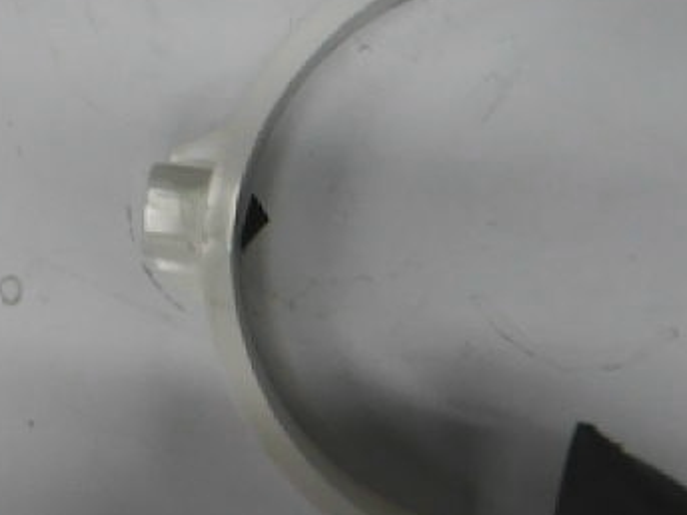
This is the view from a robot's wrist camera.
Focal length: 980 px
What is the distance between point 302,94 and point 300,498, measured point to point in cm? That's roughly 8.2 cm.
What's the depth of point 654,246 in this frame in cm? 20.0 cm or so.
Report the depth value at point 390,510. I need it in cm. Estimated at 19.6 cm.
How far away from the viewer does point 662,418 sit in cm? Close to 20.1 cm.
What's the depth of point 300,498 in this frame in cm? Estimated at 19.9 cm.
